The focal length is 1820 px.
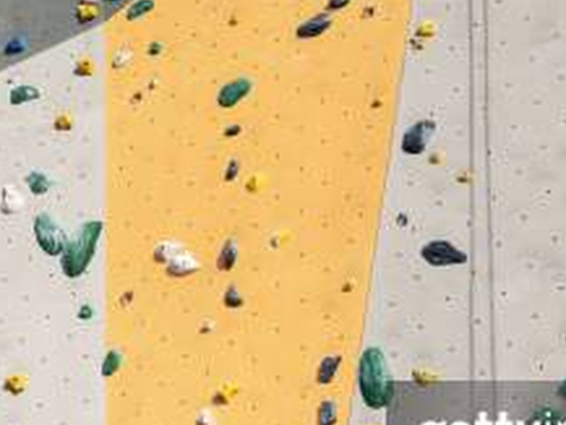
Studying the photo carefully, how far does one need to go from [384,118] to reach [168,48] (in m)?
0.89

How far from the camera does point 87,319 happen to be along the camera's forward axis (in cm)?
631

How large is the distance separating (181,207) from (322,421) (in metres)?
1.01

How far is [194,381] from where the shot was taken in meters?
6.13

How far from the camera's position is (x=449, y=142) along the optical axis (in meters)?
6.45

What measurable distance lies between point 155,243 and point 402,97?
1.03 metres

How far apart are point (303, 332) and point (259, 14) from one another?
1.35 metres

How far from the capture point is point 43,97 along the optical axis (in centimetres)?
679

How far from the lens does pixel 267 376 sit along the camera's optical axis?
609cm

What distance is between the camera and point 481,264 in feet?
20.3

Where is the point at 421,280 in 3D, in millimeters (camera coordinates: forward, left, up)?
(6180, -468, -230)

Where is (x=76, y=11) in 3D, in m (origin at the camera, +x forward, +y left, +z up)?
(6.96, 0.79, 0.76)

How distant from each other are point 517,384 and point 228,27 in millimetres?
1814

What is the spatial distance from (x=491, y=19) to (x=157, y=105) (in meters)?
1.26

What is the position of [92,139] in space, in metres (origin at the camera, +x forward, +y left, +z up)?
(6.68, 0.70, 0.27)

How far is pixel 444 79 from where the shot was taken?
6576 millimetres

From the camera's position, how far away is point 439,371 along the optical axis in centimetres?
600

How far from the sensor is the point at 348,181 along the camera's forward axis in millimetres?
6418
